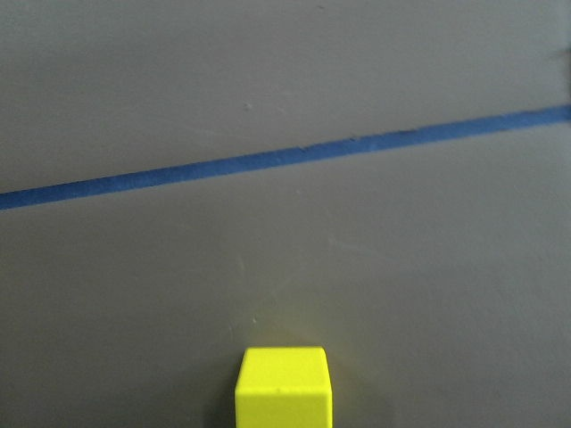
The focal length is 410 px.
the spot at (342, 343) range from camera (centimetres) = 26.3
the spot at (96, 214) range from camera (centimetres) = 25.7
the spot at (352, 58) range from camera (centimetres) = 24.6
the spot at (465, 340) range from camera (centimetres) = 26.2
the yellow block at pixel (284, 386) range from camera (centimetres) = 21.7
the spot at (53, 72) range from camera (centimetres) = 24.9
